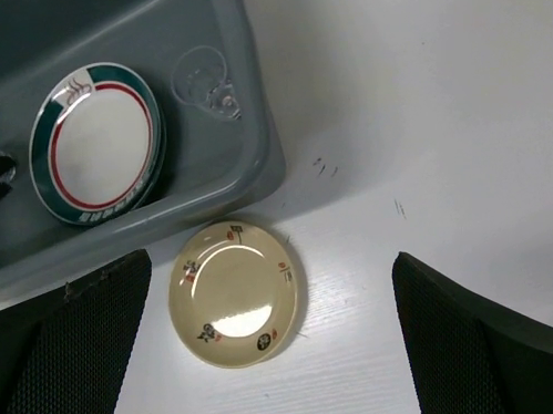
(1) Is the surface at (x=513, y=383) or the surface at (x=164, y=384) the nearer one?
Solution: the surface at (x=513, y=383)
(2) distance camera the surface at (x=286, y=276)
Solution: roughly 44.4 cm
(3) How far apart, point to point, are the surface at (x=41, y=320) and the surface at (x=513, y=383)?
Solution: roughly 8.8 cm
